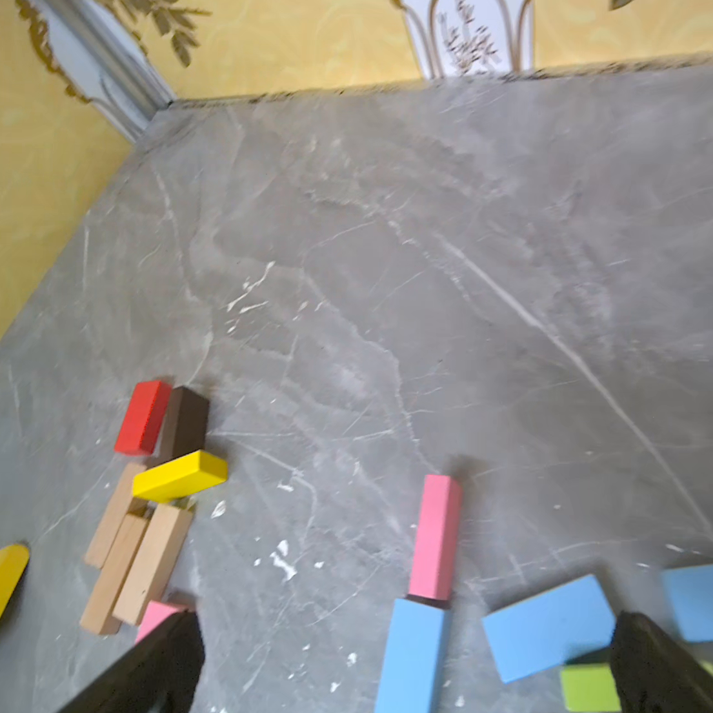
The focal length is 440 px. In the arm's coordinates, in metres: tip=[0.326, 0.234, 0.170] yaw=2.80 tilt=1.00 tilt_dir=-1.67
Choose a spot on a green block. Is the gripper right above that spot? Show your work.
Green block: at (587, 682)
Spot straight below the gripper: (501, 640)
Offset right in the image: about 0.037 m
Offset up in the image: about -0.015 m
Image right, in the arm's axes = (cos(yaw), sin(yaw)) = (cos(2.80), sin(2.80)) = (-0.942, 0.335)
Image up, in the arm's axes = (-sin(yaw), cos(yaw)) = (-0.335, -0.942)
Move = offset right * image right + offset up * image up = 0.037 * (-0.942, 0.335) + (-0.015) * (-0.335, -0.942) = (-0.030, 0.027) m
Target = tip + move = (0.326, 0.234) + (-0.030, 0.027) = (0.296, 0.261) m
Distance to move = sqrt((-0.030)^2 + 0.027^2) = 0.040 m
Lined up (within 0.02 m)? 0.040 >= 0.02, so no
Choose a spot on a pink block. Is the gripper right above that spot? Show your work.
Pink block: at (441, 494)
Spot straight below the gripper: (501, 640)
Offset right in the image: about -0.024 m
Offset up in the image: about 0.067 m
Image right, in the arm's axes = (cos(yaw), sin(yaw)) = (cos(2.80), sin(2.80)) = (-0.942, 0.335)
Image up, in the arm's axes = (-sin(yaw), cos(yaw)) = (-0.335, -0.942)
Move = offset right * image right + offset up * image up = -0.024 * (-0.942, 0.335) + 0.067 * (-0.335, -0.942) = (0.000, -0.071) m
Target = tip + move = (0.326, 0.234) + (0.000, -0.071) = (0.326, 0.163) m
Distance to move = sqrt(0.000^2 + (-0.071)^2) = 0.071 m
Lined up (within 0.02 m)? 0.071 >= 0.02, so no
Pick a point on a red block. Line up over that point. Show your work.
Red block: at (148, 403)
Spot straight below the gripper: (501, 640)
Offset right in the image: about -0.282 m
Offset up in the image: about 0.166 m
Image right, in the arm's axes = (cos(yaw), sin(yaw)) = (cos(2.80), sin(2.80)) = (-0.942, 0.335)
Image up, in the arm's axes = (-sin(yaw), cos(yaw)) = (-0.335, -0.942)
Move = offset right * image right + offset up * image up = -0.282 * (-0.942, 0.335) + 0.166 * (-0.335, -0.942) = (0.210, -0.251) m
Target = tip + move = (0.326, 0.234) + (0.210, -0.251) = (0.536, -0.017) m
Distance to move = sqrt(0.210^2 + (-0.251)^2) = 0.327 m
Already lined up (within 0.02 m)? 0.327 >= 0.02, so no
